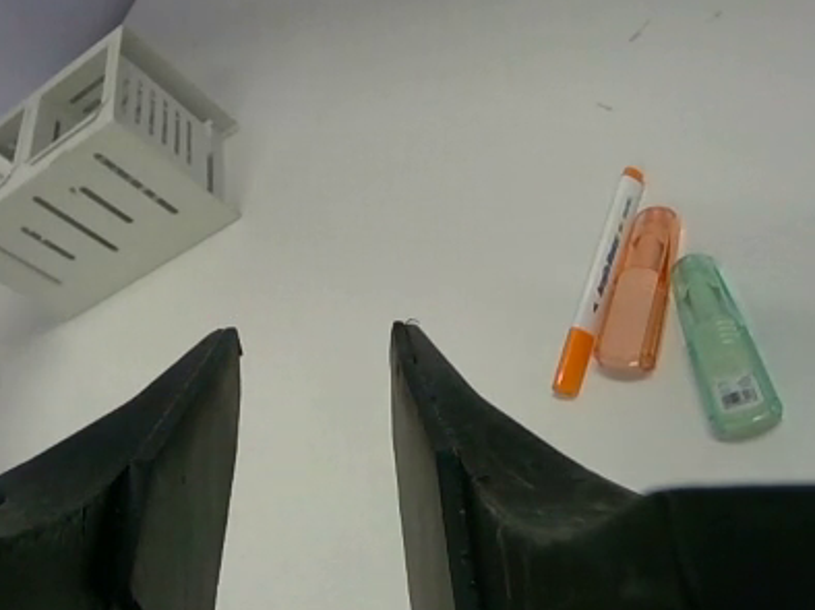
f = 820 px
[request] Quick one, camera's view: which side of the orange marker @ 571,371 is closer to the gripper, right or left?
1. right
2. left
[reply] 2.
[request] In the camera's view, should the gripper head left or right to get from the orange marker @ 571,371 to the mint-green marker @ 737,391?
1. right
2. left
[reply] 1.
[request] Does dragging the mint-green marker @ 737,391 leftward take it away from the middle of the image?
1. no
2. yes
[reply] 1.
